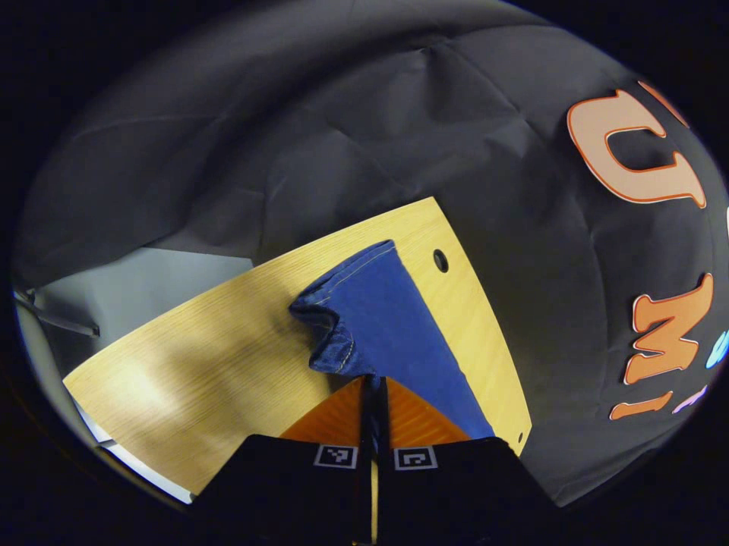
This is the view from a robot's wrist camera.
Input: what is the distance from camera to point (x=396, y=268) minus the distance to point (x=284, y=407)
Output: 190 mm.
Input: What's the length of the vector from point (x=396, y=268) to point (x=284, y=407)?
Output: 297 mm.
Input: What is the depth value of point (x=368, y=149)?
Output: 560 mm.
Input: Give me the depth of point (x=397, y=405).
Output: 102 mm.
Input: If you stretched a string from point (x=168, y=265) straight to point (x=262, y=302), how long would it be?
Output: 949 mm.
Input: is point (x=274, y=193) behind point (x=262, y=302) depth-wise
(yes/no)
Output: Yes.
